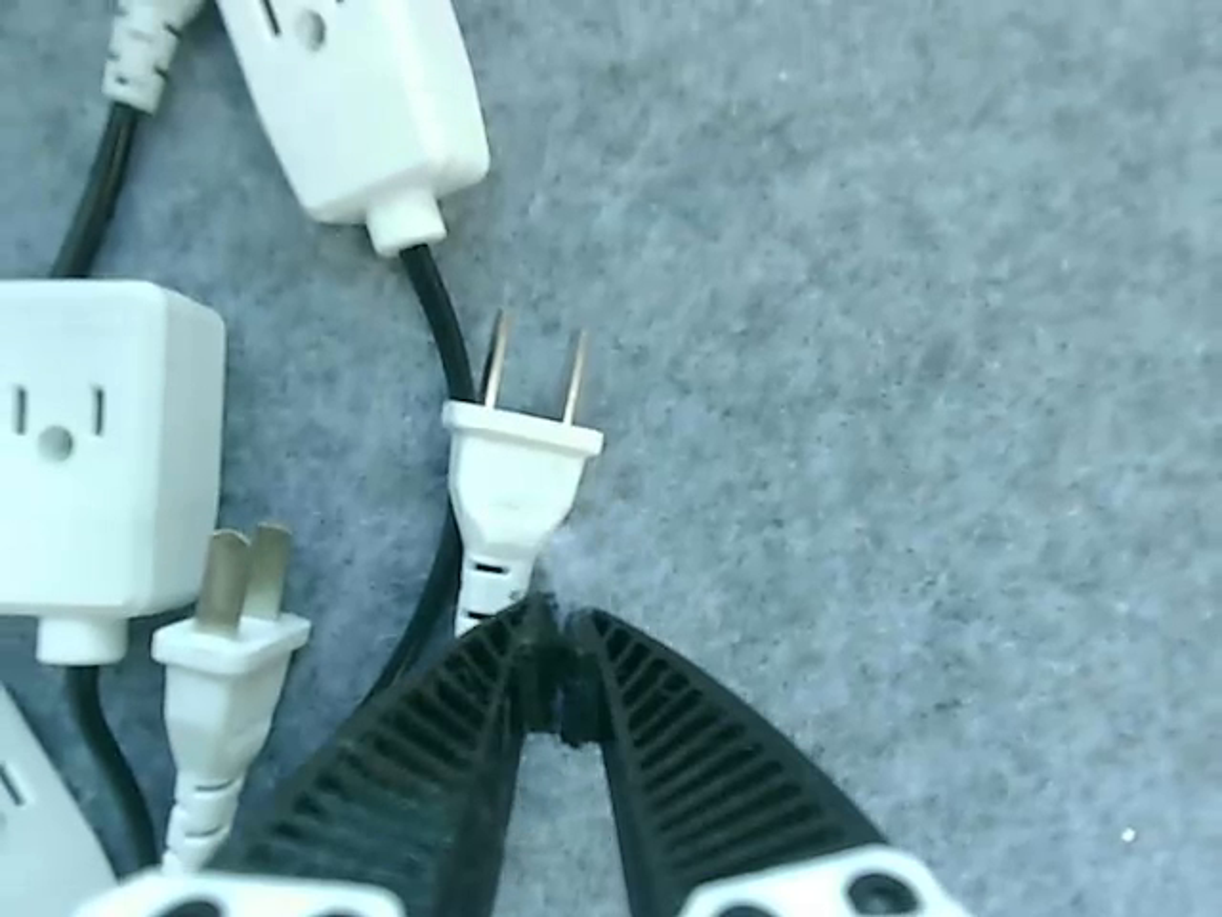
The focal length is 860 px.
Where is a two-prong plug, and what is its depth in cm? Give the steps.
Pixel: (226, 654)
Opposite edges: (167, 676), (271, 718)
Size in pixels = √((271 − 167)² + (718 − 676)²) = 112 px
Actual size ≈ 1.7 cm
Depth = focal length × actual size / size in pixels = 860 × 1.7 / 112 = 13.1 cm
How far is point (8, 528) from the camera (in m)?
0.123
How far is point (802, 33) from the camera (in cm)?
14.6
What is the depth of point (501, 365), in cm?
14.1
